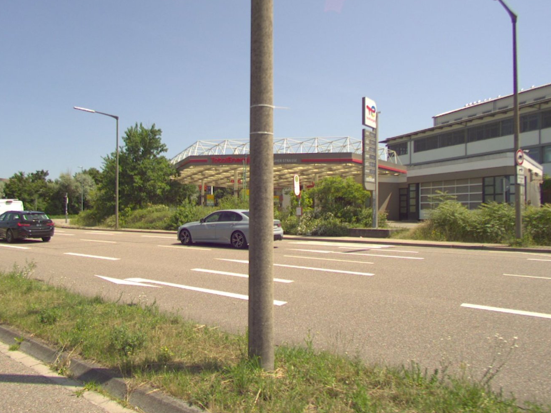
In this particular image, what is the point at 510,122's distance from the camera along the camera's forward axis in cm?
5839

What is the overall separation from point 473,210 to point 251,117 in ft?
60.1

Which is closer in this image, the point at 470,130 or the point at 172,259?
the point at 172,259

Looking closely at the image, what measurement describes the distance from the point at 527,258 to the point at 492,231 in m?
5.93

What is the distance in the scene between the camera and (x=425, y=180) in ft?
115

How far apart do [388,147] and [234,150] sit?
1693 inches

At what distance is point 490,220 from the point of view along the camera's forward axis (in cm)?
1874

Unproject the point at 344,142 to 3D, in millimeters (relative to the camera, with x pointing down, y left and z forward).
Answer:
(-5509, -5977, 38079)

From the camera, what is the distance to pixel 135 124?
3977cm

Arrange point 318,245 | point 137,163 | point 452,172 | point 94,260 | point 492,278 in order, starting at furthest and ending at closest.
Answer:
1. point 137,163
2. point 452,172
3. point 318,245
4. point 94,260
5. point 492,278

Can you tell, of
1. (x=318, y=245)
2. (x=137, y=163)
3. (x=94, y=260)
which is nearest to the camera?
(x=94, y=260)

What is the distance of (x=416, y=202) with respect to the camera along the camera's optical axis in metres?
35.9

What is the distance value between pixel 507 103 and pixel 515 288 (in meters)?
63.7

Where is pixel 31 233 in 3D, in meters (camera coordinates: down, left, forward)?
(1.09, 10.13, 16.35)

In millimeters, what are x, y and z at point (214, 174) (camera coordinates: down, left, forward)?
(-3151, 6262, 42165)

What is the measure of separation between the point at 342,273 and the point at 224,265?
3.03 m

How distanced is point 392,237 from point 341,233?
2481mm

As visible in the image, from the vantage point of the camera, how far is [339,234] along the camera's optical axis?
73.0ft

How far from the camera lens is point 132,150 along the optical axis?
37.4 m

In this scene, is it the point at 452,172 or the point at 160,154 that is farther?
the point at 160,154

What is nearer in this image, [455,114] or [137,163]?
[137,163]

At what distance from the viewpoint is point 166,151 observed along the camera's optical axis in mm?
39189

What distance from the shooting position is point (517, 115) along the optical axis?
55.5m
